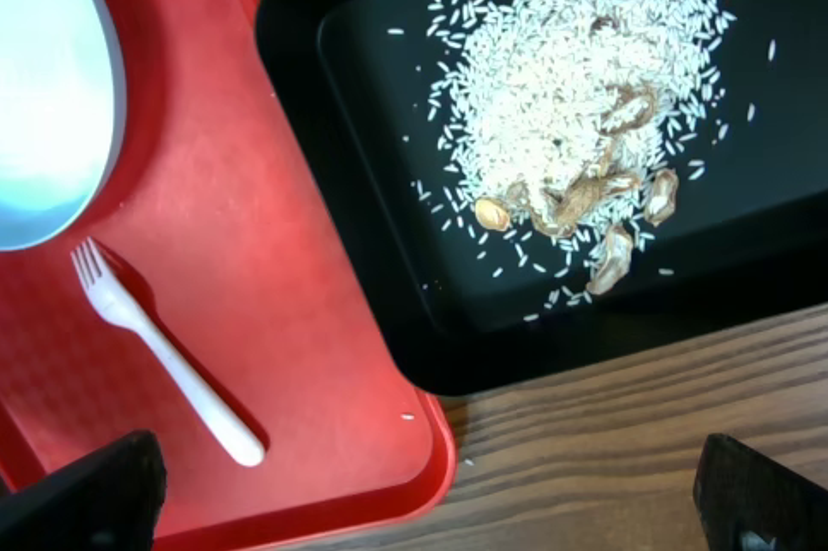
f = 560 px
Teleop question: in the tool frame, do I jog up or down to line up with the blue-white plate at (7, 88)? up
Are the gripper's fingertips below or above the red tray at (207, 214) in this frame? below
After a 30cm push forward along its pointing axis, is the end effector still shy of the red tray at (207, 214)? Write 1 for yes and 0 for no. 0
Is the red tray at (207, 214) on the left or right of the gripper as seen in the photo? left
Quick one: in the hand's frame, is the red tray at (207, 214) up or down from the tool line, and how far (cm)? 2.8 down
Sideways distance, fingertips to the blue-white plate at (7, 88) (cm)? 21.9 left
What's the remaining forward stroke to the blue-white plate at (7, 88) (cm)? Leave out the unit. 22.0
